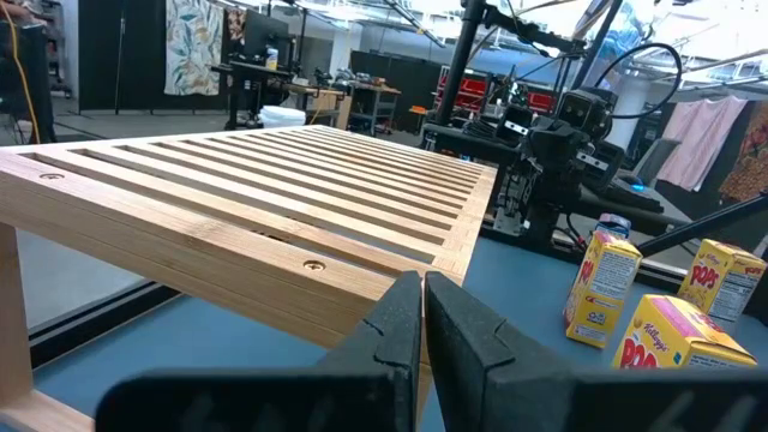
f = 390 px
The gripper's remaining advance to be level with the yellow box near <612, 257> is 28.9cm.
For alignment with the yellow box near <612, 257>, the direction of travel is right.
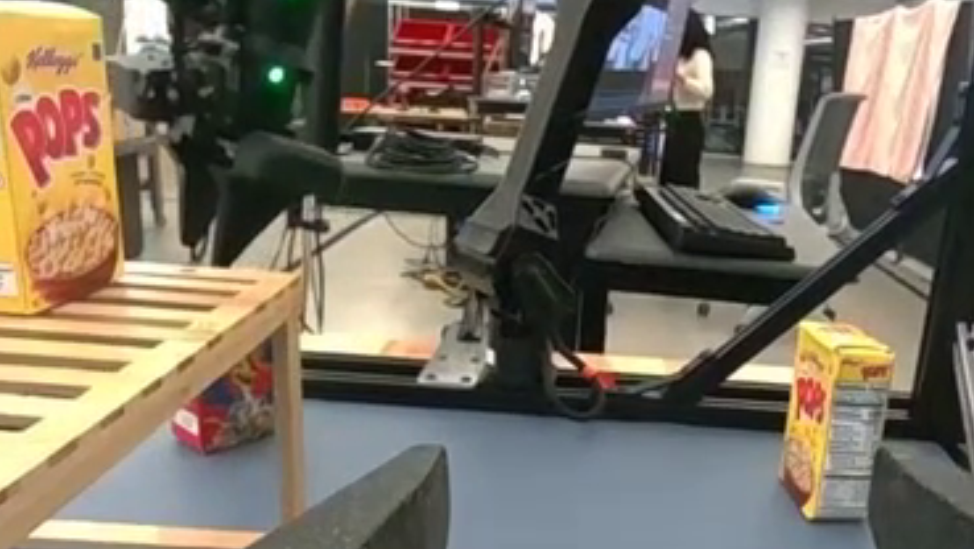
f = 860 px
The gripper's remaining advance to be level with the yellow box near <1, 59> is 24.0cm.
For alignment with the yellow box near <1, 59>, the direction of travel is left.
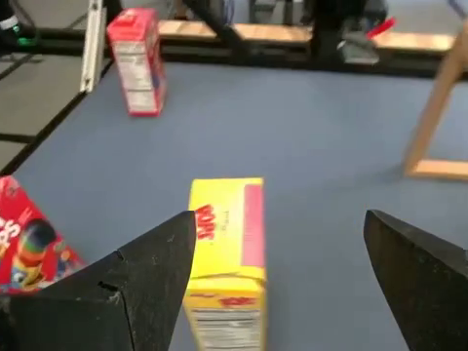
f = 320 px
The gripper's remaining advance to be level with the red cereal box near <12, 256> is 7.7cm.
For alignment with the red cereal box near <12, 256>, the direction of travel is left.
